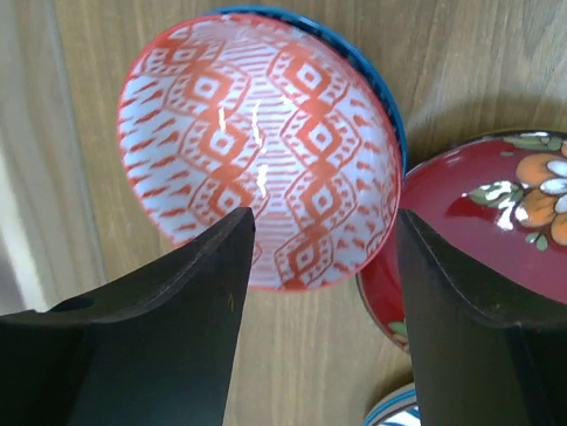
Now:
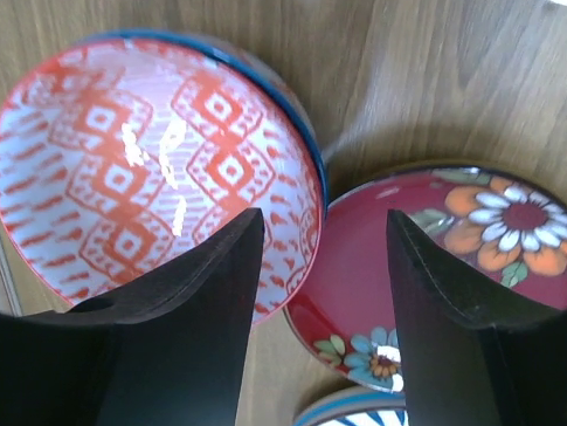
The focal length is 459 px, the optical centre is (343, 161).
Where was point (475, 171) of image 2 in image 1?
[545, 136]
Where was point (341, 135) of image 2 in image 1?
[412, 112]
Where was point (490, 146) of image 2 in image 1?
[559, 115]
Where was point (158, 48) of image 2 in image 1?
[252, 22]
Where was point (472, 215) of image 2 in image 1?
[544, 185]
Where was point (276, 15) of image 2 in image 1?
[349, 1]
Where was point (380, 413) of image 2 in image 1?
hidden
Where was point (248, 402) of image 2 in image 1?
[319, 397]
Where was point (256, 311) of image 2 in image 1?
[340, 270]
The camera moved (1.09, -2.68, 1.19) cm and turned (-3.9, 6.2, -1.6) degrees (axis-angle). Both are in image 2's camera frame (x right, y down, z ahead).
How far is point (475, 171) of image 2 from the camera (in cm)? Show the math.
In image 1: (545, 136)
Lens distortion: small
With the camera's turn undone = (545, 136) rotated by (3.9, -6.2, 1.6) degrees = (490, 111)
Shift in y = 111 - 171 = -60 px
Pixels from centre = 111 - 161 = -50 px
Depth = (focal length * move down - pixels from centre * move ahead) / shift = (459 * (-2.68) - (-50) * 1.19) / (-60) = (-1230.12 - (-59.5)) / (-60) = -1170.62 / (-60) = 19.5 cm
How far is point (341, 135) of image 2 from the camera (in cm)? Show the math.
In image 1: (412, 112)
Lens distortion: small
With the camera's turn undone = (412, 112) rotated by (3.9, -6.2, 1.6) degrees = (364, 82)
Shift in y = 82 - 135 = -53 px
Pixels from centre = 82 - 161 = -79 px
Depth = (focal length * move down - pixels from centre * move ahead) / shift = (459 * (-2.68) - (-79) * 1.19) / (-53) = (-1230.12 - (-94.01)) / (-53) = -1136.11 / (-53) = 21.4 cm
